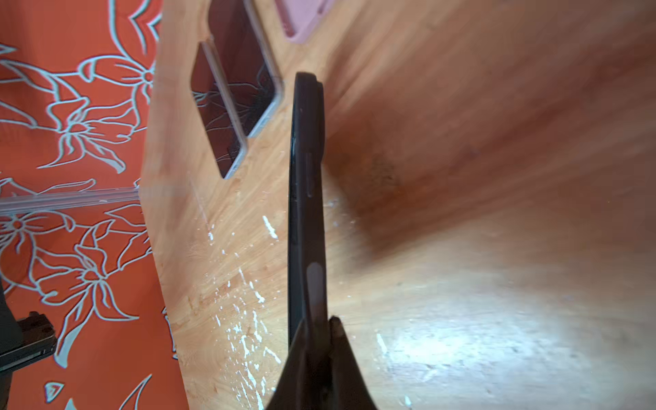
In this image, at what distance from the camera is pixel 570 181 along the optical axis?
0.086 metres

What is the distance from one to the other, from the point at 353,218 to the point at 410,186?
0.046 meters

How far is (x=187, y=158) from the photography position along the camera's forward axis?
395 mm

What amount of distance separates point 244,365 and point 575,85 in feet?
1.367

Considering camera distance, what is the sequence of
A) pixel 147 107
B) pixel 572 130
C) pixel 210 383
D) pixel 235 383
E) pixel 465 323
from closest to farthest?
pixel 572 130 → pixel 465 323 → pixel 235 383 → pixel 210 383 → pixel 147 107

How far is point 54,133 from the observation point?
1.788ft

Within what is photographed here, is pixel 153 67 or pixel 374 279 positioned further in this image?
pixel 153 67

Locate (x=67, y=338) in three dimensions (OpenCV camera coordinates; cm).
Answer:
(-69.3, 35.9, 62.9)

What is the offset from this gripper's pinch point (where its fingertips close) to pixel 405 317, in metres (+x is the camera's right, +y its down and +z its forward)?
(0.053, 0.018, 0.046)

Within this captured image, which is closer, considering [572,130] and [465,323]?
[572,130]

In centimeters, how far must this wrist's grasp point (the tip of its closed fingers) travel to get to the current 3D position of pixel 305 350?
2.1

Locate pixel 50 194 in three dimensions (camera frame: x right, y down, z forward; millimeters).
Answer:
(-826, -9, 702)

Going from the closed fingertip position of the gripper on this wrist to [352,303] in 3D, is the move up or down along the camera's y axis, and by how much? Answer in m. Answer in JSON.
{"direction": "down", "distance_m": 0.023}

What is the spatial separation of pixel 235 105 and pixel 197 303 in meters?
0.401

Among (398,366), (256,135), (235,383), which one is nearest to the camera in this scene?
(398,366)

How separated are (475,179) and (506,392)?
0.096m

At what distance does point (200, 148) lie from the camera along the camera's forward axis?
1.138ft

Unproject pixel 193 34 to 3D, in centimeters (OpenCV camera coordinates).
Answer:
(-17.3, -20.9, 31.3)

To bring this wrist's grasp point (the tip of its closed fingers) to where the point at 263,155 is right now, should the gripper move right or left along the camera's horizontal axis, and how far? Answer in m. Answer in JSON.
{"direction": "left", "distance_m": 0.055}

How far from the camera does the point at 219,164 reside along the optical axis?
28.9 cm

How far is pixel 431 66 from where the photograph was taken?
113 millimetres

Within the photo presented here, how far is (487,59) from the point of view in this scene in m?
0.098

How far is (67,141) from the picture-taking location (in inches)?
22.65

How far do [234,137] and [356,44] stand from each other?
164 mm

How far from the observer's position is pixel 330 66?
15.6cm

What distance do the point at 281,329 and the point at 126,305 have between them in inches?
30.20

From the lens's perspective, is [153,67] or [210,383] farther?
[153,67]
